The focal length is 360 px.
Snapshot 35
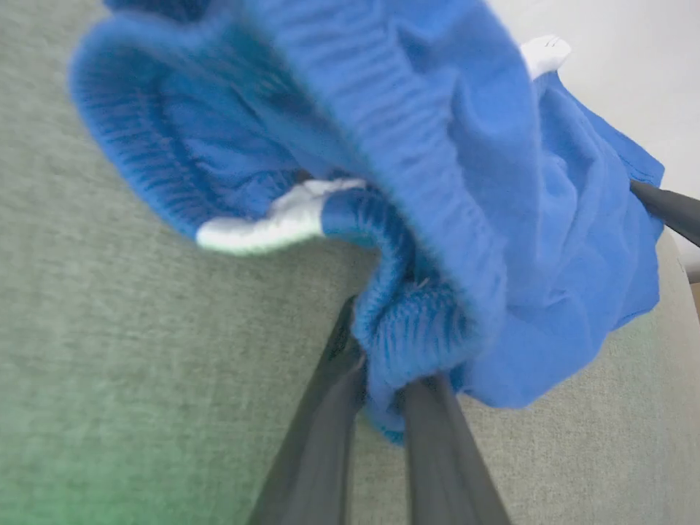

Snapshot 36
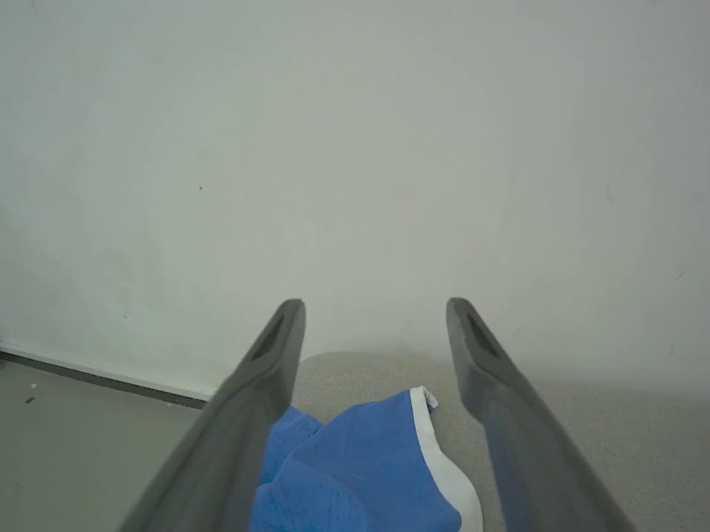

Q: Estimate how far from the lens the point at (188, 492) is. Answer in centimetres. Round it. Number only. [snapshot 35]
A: 8
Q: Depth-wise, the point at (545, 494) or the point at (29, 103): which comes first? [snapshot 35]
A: point at (29, 103)
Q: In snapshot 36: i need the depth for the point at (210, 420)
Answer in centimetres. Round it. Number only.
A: 7
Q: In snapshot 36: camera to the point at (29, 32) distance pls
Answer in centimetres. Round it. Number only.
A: 64
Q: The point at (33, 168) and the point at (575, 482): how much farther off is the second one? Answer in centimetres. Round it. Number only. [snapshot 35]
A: 7
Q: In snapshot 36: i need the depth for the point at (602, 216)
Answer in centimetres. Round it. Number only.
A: 46
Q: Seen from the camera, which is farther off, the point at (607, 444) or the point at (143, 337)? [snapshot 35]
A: point at (607, 444)
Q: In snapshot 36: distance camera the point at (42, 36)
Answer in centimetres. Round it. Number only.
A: 64
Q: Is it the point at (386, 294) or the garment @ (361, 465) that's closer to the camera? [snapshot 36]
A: garment @ (361, 465)
